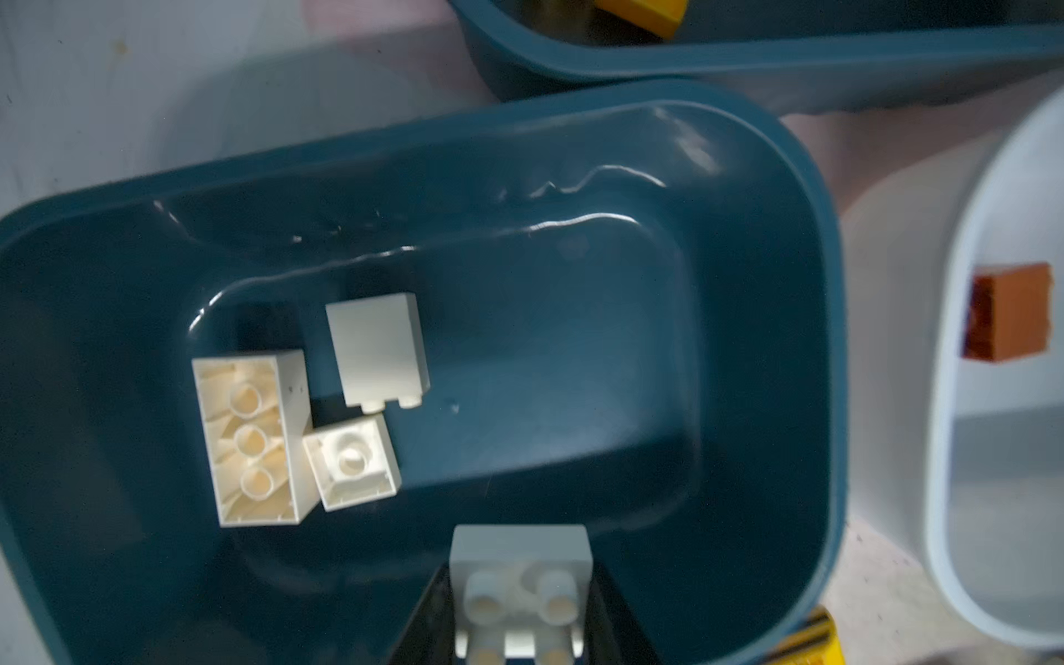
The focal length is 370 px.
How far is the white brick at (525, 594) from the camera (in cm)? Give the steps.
Physical size ≈ 3.0 cm
Opposite edges: (454, 594), (588, 594)
Size in pixels = 588 - 454 = 134 px
Distance = focal length · physical size / size in pixels = 370 · 3.0 / 134 = 8.3 cm
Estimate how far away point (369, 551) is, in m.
0.181
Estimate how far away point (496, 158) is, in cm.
11.0
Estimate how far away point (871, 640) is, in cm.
20.3
